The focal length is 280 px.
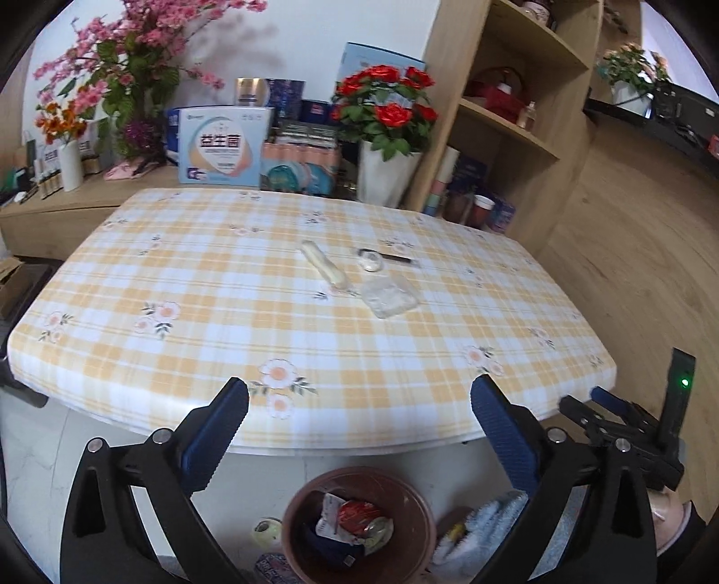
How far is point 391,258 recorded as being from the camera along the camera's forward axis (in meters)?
0.512

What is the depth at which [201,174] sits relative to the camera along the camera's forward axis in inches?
25.96

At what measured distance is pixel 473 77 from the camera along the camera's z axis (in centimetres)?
67.7

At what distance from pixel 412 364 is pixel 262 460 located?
0.534 m

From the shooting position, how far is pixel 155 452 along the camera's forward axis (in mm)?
54

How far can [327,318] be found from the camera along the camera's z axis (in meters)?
0.360

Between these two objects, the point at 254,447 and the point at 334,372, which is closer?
the point at 254,447

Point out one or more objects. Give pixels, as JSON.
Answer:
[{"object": "white wall", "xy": [314, 35]}]

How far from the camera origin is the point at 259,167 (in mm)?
678

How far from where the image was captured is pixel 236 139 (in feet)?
2.011

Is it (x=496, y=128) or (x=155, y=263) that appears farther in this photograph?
(x=496, y=128)

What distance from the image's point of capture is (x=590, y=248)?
63.9cm

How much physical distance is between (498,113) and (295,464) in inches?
48.68

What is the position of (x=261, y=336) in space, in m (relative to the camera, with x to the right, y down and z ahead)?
(-0.113, 0.045, 0.311)

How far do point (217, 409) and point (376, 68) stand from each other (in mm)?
704

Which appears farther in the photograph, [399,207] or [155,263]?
[399,207]

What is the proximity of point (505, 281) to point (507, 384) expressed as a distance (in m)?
0.313

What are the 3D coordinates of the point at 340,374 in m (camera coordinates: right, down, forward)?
(-0.019, 0.084, 0.299)
